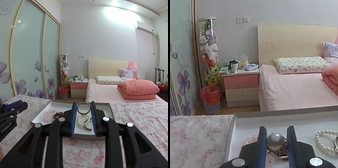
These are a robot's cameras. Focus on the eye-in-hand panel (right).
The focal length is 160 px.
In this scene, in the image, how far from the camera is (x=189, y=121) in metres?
0.430

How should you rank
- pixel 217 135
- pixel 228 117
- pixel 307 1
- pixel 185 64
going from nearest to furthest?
1. pixel 217 135
2. pixel 228 117
3. pixel 185 64
4. pixel 307 1

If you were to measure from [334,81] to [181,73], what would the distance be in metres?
1.605

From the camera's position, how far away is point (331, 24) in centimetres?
212.2

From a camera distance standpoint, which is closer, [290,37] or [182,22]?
[182,22]

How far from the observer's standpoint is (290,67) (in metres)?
1.799

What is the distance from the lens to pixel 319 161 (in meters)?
0.071

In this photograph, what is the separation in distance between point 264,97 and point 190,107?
1.007m

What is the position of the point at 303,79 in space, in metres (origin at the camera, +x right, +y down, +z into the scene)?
(0.509, -0.049, 1.618)

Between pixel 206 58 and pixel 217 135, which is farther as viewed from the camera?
pixel 206 58

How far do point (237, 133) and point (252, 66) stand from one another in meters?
1.779

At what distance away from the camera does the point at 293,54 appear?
218.2 cm

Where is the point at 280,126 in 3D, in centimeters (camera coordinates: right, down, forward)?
(6.3, 10.3, 37.9)

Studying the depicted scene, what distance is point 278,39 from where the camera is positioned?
6.991ft

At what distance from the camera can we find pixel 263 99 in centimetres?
149.3

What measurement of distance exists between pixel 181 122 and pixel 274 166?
298mm

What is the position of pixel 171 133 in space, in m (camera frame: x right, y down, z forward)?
(-0.222, 0.124, 0.375)

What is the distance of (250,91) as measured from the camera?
6.692 ft

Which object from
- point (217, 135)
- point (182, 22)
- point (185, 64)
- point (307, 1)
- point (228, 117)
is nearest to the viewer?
point (217, 135)

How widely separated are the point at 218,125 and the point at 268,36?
74.52 inches

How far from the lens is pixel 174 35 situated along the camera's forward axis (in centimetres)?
150.8

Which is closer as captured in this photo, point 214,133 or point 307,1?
point 214,133

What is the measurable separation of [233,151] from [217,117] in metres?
0.160
